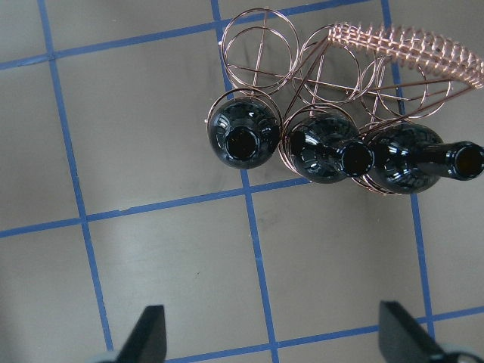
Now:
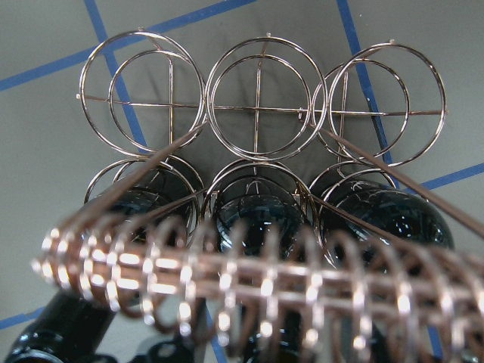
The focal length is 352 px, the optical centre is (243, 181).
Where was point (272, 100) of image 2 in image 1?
[328, 79]
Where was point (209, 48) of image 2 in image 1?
[289, 35]
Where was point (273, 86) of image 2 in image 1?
[331, 68]
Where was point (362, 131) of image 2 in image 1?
[390, 110]
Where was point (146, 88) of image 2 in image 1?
[241, 57]
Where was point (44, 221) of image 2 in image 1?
[149, 142]
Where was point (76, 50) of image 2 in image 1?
[196, 23]
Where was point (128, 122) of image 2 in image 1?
[223, 79]
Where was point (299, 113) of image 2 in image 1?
[347, 90]
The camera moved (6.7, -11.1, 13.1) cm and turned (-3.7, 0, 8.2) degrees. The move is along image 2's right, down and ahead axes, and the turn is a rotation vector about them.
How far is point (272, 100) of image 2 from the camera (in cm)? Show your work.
Same point in image 1: (328, 79)
Lens distortion: small
With the camera's turn undone = (328, 79) rotated by (3.7, 0, -8.2) degrees = (312, 42)
Disparity in y = 42 - 100 = -58 px
Pixels from centre = 42 - 181 = -139 px
Depth = (focal length · move down - pixels from centre · move ahead) / disparity = (352 · (-11.1) - (-139) · 13.1) / (-58) = (-3907.2 - (-1820.9)) / (-58) = -2086.3 / (-58) = 36.0 cm
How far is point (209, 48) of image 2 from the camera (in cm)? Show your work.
Same point in image 1: (289, 35)
Lens distortion: small
With the camera's turn undone = (289, 35) rotated by (3.7, 0, -8.2) degrees = (267, 2)
Disparity in x = 267 - 209 = 58 px
Pixels from centre = 267 - 243 = 24 px
Depth = (focal length · move right - pixels from centre · move ahead) / disparity = (352 · 6.7 - 24 · 13.1) / 58 = (2358.4 - 314.4) / 58 = 2044 / 58 = 35.2 cm
